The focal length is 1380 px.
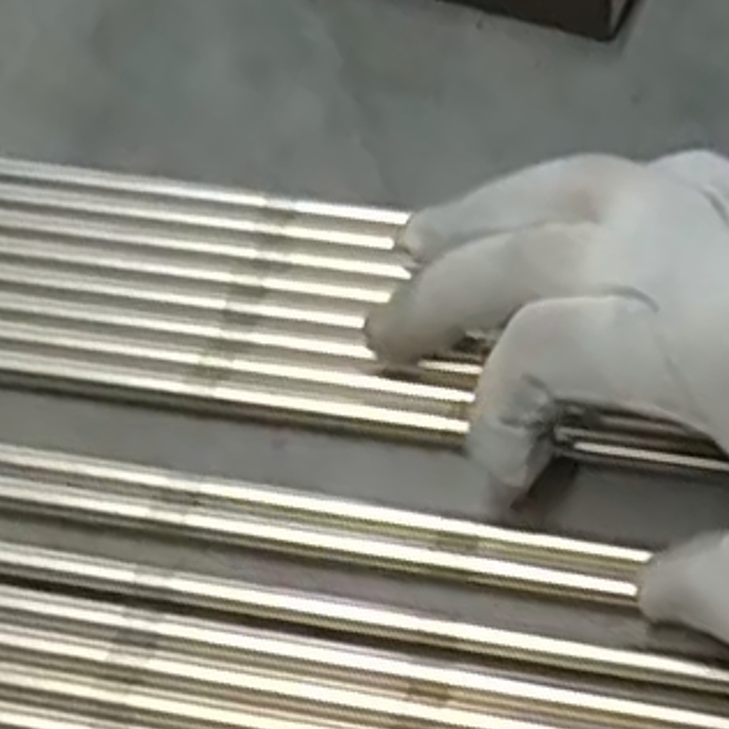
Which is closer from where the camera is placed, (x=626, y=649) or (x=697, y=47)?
(x=626, y=649)

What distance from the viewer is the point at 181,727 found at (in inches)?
10.99

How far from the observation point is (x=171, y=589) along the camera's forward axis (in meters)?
0.30

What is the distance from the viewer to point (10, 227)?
1.171 ft

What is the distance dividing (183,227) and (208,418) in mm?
55

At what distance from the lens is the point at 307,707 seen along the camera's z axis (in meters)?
0.28

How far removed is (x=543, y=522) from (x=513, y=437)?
33mm

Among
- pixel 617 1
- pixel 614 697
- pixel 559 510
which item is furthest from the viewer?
pixel 617 1

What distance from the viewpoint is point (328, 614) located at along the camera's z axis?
289mm

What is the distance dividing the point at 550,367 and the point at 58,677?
4.70 inches

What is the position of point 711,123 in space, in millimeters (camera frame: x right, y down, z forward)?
(92, -64, 361)

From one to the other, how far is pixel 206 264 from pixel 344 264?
34 mm

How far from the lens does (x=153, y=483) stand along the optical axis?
0.31 meters

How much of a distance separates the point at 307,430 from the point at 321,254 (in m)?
0.05

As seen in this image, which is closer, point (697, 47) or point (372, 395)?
point (372, 395)

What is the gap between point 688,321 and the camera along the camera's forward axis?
250 millimetres

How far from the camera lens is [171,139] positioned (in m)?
0.38

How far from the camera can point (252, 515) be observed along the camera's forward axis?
0.998 ft

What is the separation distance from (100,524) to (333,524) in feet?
0.17

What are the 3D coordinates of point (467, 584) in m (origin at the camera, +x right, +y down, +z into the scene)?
(0.022, 0.047, 0.290)

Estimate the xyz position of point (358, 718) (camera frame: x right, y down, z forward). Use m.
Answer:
(-0.001, 0.070, 0.275)

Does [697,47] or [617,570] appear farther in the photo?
[697,47]

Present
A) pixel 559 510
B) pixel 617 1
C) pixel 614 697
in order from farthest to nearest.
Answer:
pixel 617 1, pixel 559 510, pixel 614 697
